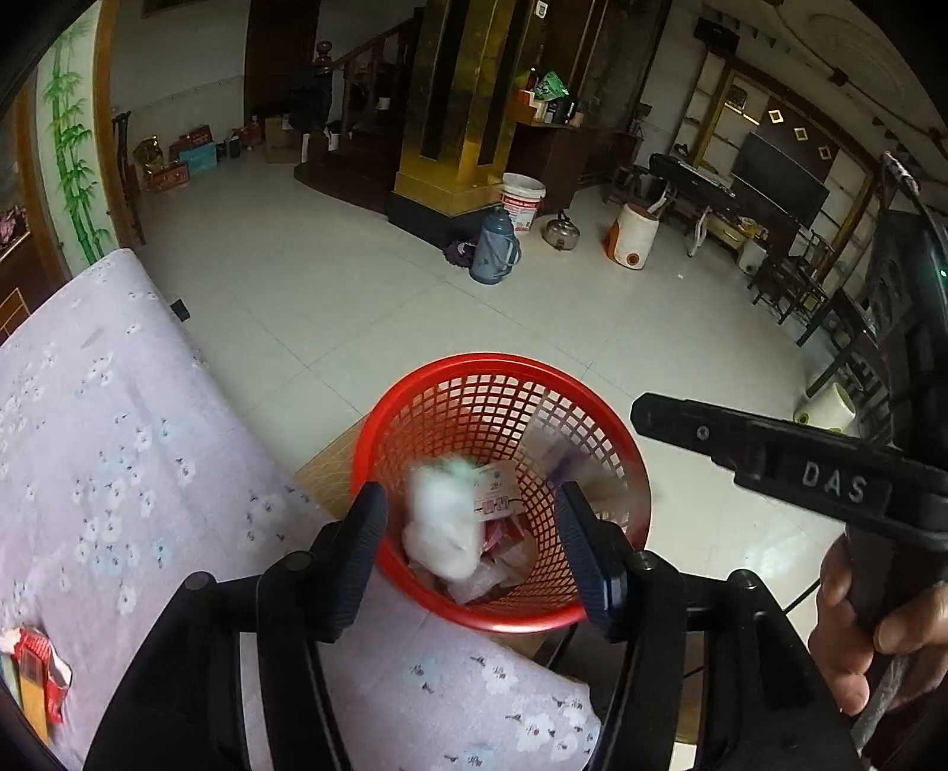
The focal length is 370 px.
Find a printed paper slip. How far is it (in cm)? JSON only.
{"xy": [495, 490], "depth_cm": 30.7}
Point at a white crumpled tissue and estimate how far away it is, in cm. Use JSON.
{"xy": [442, 522], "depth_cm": 26.4}
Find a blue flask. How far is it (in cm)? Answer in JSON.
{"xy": [495, 247], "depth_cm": 157.6}
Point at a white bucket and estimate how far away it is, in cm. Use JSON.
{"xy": [523, 205], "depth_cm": 198.5}
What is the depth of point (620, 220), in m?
2.12
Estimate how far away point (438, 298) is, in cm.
161.6
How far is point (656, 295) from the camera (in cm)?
209.8
